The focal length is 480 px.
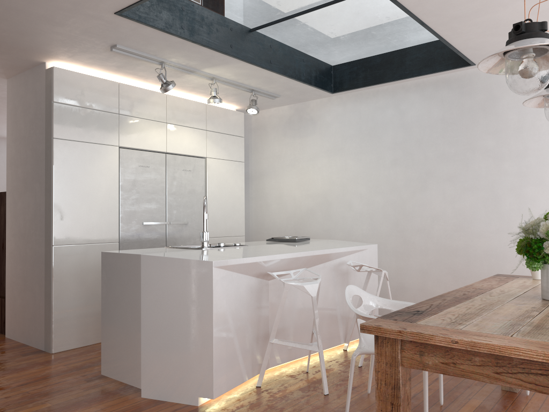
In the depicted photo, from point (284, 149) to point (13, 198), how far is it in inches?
118

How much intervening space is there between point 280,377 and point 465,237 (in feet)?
7.44

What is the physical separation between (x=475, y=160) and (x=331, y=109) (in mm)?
1725

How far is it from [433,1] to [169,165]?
9.95 ft

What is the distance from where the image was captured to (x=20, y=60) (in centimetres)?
410

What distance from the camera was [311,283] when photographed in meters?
3.15

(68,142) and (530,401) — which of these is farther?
(68,142)

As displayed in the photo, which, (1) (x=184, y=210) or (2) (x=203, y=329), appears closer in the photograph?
(2) (x=203, y=329)

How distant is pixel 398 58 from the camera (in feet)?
15.6

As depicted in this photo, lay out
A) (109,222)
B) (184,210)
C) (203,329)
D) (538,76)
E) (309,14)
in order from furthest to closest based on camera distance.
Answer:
(184,210), (109,222), (309,14), (203,329), (538,76)

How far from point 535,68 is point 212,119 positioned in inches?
161

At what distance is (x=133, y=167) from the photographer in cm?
467

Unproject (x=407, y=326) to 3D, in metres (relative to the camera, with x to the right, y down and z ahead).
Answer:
(0.48, 0.43, 1.70)

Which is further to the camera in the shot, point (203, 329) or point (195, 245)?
point (195, 245)

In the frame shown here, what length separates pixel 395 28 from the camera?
4.24 meters

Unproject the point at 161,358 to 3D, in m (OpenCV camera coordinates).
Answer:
(-0.71, 0.95, 2.96)

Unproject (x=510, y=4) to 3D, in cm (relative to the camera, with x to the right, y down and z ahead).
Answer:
(154, -131, 310)

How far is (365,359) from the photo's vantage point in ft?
12.4

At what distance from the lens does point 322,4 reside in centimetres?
373

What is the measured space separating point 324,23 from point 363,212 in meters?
2.01

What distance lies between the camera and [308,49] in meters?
4.75

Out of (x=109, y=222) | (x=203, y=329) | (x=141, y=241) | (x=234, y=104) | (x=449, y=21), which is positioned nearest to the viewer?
(x=203, y=329)

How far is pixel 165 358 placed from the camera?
295 cm
